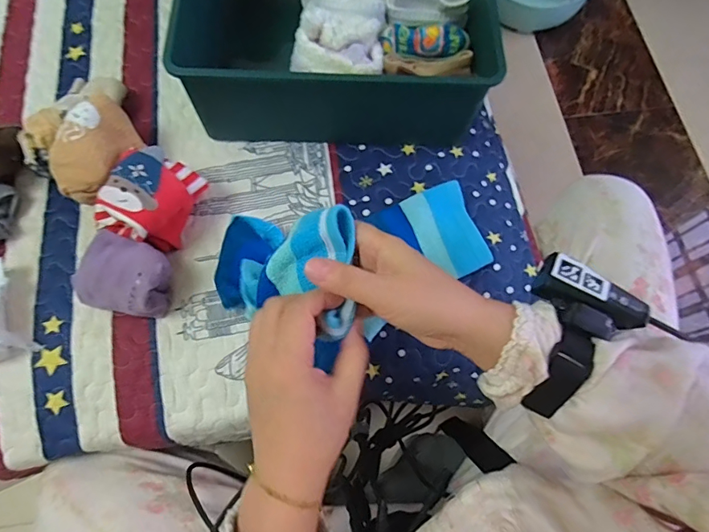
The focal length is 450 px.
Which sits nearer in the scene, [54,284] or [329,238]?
[329,238]

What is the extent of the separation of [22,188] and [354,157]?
1.158 ft

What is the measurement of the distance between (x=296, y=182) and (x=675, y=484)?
1.297ft

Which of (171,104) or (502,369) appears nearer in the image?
(502,369)

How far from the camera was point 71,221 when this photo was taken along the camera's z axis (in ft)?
1.53

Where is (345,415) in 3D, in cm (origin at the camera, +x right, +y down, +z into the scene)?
(-0.6, 9.6, 29.0)

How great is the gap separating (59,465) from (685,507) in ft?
1.72

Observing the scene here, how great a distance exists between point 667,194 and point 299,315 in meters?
1.06

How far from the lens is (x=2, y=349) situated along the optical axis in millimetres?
409

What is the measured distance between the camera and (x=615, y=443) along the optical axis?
288mm

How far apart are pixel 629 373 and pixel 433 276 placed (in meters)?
0.14

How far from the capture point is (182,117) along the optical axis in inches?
20.00

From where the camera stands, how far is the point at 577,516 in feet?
1.06

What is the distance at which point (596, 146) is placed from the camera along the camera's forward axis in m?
1.03

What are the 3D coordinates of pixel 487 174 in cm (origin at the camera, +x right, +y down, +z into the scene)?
(14.9, -10.3, 50.7)

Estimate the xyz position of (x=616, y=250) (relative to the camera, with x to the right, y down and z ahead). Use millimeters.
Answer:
(266, -16, 458)

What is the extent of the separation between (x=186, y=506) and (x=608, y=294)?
1.350 ft

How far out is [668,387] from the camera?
0.900 feet

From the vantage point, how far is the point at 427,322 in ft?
0.96

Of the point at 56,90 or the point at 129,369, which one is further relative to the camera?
the point at 56,90

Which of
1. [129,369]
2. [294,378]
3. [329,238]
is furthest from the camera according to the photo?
[129,369]

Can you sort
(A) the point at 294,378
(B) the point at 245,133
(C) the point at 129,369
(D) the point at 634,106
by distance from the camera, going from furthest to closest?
(D) the point at 634,106 → (B) the point at 245,133 → (C) the point at 129,369 → (A) the point at 294,378

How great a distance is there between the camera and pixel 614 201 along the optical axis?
474 mm
